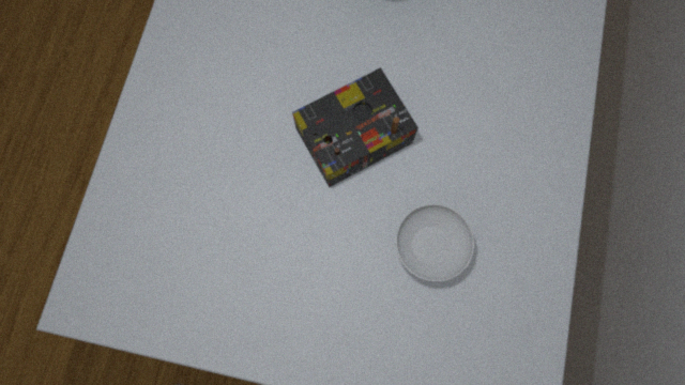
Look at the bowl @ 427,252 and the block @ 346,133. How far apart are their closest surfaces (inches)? 3.5 inches
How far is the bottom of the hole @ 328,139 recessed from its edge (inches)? 1.0 inches
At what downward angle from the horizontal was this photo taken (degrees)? 75 degrees
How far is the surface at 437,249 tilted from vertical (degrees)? 90 degrees
